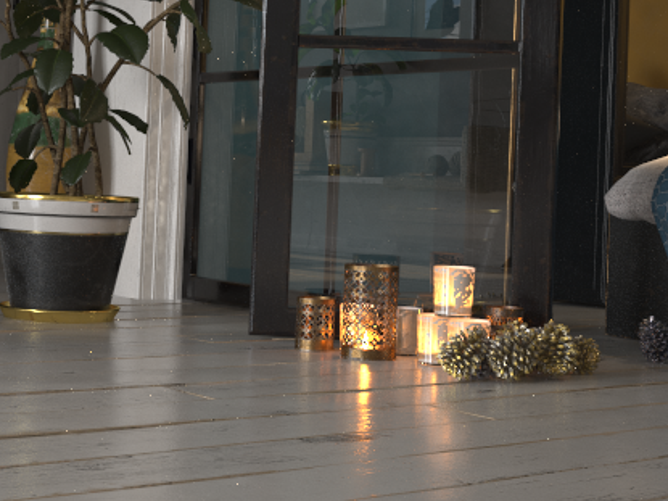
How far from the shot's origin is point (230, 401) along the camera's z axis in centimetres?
225

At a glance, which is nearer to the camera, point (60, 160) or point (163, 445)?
point (163, 445)

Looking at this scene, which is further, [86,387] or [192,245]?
[192,245]

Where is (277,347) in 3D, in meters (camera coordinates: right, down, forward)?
(-0.12, 0.20, 3.03)

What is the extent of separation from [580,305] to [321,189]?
1768 millimetres

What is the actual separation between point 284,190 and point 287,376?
0.63 metres

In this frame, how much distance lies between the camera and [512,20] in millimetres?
3080

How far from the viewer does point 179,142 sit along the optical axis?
4.05 meters

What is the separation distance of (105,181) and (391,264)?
133 centimetres

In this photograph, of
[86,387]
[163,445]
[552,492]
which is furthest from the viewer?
[86,387]

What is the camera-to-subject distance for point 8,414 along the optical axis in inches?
79.0

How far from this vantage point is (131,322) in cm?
338

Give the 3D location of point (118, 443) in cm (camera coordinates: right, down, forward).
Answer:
(-28, 25, 186)

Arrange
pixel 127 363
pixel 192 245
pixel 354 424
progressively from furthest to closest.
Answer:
pixel 192 245 > pixel 127 363 > pixel 354 424

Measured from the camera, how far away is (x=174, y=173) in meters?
4.06

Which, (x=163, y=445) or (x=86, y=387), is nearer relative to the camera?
(x=163, y=445)

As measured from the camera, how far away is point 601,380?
274 centimetres

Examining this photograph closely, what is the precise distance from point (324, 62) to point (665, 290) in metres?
1.02

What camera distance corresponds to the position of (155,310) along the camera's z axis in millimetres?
3716

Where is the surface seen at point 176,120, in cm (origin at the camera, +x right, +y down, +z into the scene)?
(-45, -37, 405)

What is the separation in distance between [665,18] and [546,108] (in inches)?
66.7

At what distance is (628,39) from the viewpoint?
448cm

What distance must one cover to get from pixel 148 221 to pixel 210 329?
2.53 ft
